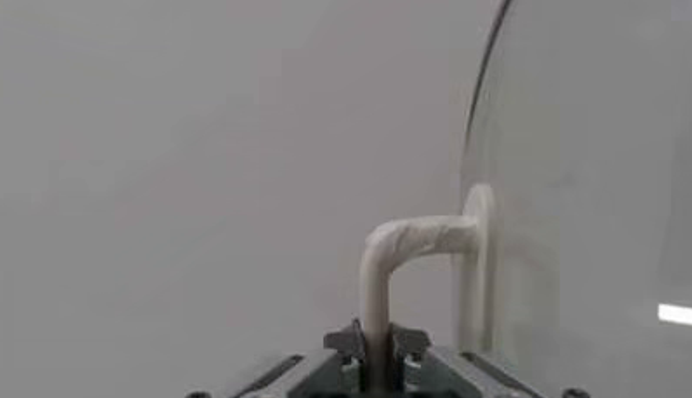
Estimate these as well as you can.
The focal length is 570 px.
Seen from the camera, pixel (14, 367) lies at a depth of 58.7 cm.
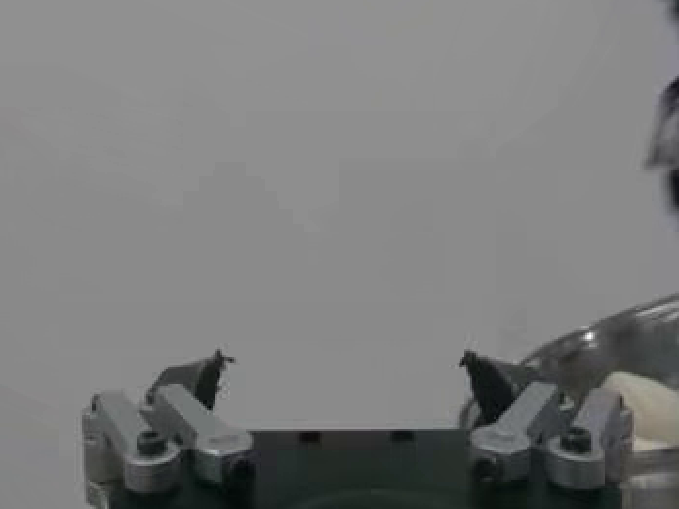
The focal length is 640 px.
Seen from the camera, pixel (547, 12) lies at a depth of 72.3 cm.
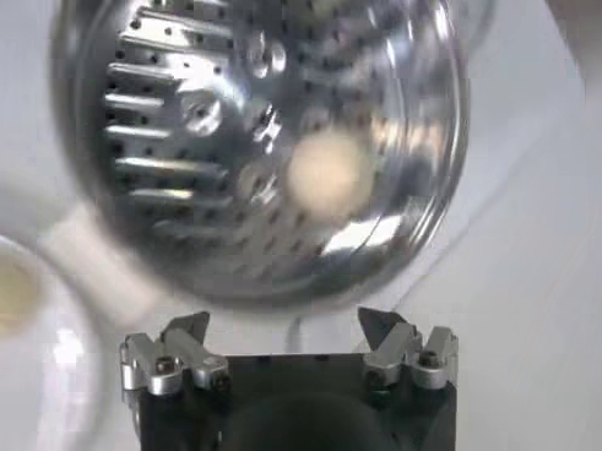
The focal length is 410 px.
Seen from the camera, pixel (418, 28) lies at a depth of 33.3 cm.
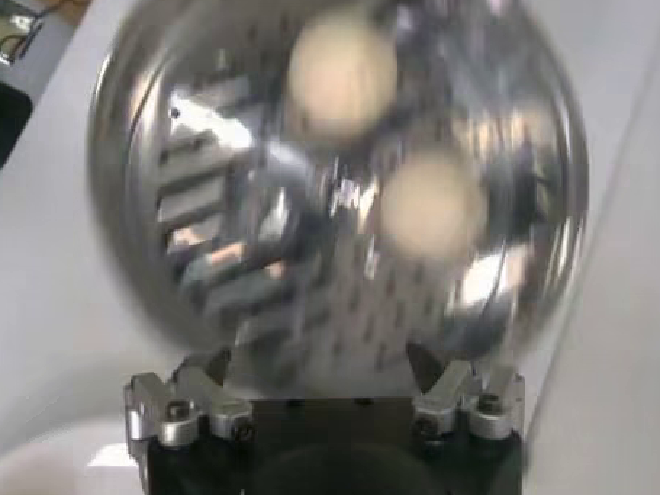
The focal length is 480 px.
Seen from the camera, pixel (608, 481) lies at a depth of 49.7 cm.
